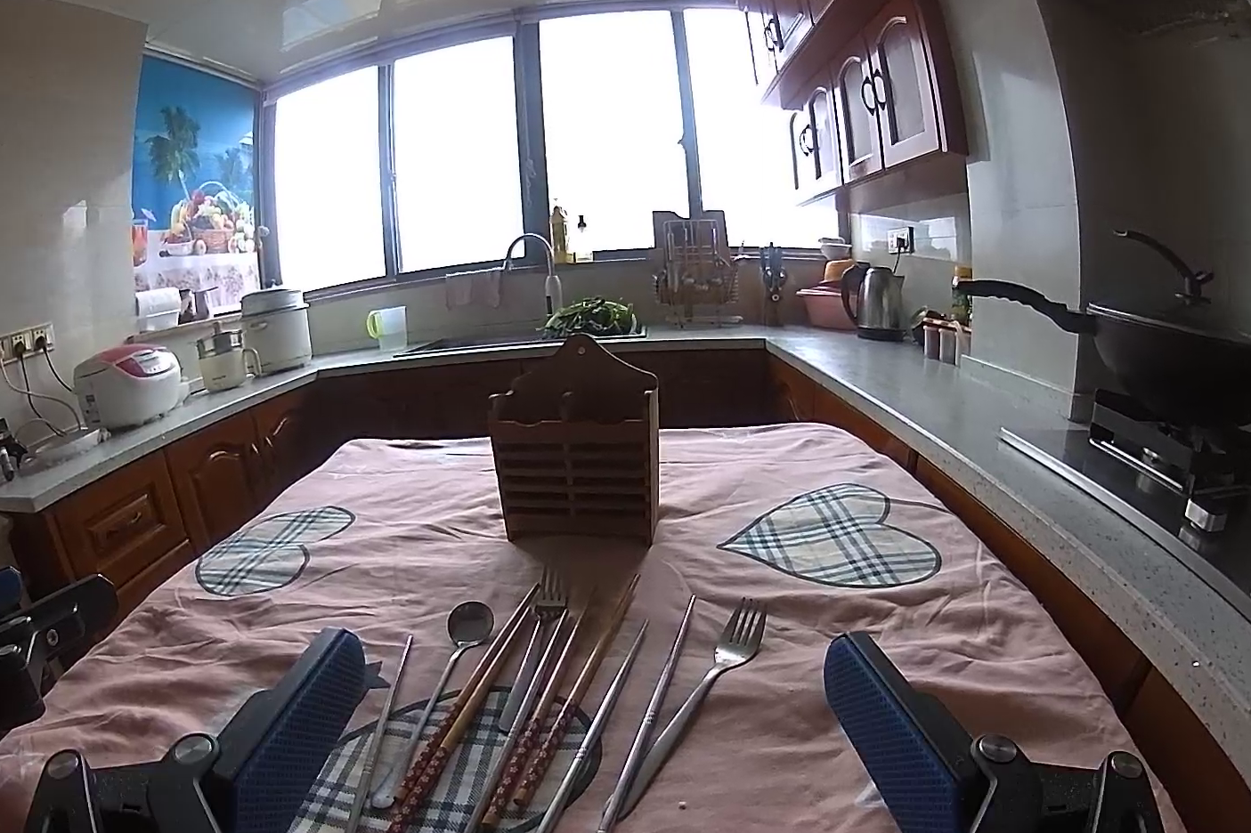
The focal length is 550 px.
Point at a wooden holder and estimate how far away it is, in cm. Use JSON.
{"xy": [576, 467], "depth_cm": 48.4}
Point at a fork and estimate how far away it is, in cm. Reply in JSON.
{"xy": [550, 594], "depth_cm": 41.7}
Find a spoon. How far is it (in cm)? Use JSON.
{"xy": [471, 626], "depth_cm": 37.8}
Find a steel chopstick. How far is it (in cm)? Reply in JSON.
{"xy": [367, 772], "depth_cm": 25.1}
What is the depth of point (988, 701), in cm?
23.6
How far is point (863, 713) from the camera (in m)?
0.090
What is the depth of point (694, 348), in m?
1.497
